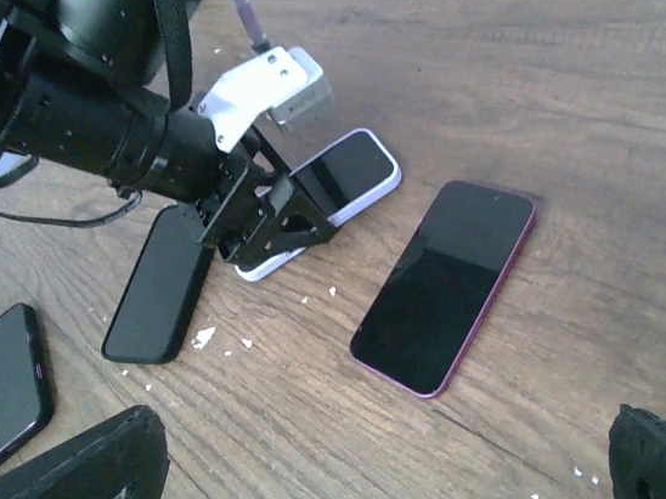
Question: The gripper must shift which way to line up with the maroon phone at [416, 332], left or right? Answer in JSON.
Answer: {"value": "right"}

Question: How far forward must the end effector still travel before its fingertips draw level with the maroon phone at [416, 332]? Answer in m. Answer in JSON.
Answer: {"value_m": 0.181}

